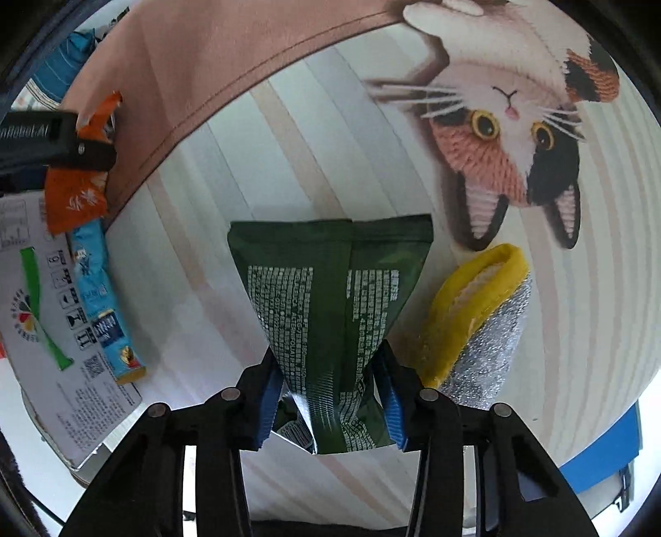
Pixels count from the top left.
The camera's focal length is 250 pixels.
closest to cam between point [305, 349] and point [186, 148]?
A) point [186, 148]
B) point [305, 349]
B)
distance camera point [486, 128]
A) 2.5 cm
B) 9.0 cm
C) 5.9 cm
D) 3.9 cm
B)
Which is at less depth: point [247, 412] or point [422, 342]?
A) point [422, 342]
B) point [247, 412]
B)
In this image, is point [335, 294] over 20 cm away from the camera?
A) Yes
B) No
B)
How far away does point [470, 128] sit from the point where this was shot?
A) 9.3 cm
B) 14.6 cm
A)
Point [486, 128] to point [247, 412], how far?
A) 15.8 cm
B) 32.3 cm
A)
